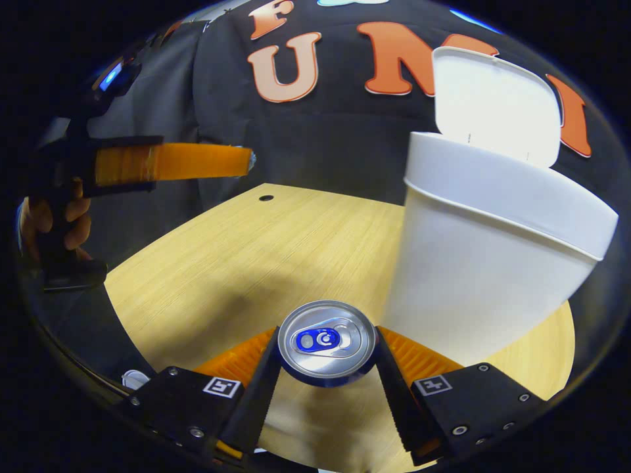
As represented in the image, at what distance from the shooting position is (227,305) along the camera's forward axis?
0.284m

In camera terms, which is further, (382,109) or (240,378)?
(382,109)

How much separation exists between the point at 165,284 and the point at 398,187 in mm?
615

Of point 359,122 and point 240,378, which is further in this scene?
point 359,122

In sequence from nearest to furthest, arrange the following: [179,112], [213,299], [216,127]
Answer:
[213,299], [179,112], [216,127]

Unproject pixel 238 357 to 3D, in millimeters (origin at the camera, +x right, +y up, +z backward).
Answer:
(-45, -79, -97)

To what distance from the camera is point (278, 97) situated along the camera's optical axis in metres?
0.488

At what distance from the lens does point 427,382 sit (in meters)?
0.058

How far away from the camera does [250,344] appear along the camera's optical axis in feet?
0.372

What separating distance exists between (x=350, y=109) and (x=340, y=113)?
0.031 meters

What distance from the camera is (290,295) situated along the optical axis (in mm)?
302

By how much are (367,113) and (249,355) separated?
1.822 feet

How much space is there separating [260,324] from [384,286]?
0.195 meters

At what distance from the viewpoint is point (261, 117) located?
572 mm

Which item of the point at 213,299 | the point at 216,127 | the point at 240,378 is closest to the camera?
the point at 240,378

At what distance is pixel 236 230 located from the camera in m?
0.468

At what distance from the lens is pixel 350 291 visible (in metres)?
0.304

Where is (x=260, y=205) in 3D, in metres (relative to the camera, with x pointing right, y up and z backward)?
(-0.157, 0.101, -0.579)

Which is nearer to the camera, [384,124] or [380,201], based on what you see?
[384,124]

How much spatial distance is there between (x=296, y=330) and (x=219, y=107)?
88.5 cm

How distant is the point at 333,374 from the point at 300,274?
24.9 centimetres

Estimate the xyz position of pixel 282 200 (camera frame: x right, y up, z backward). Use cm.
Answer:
(-9.5, 11.8, -59.6)

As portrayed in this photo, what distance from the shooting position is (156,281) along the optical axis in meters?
0.323
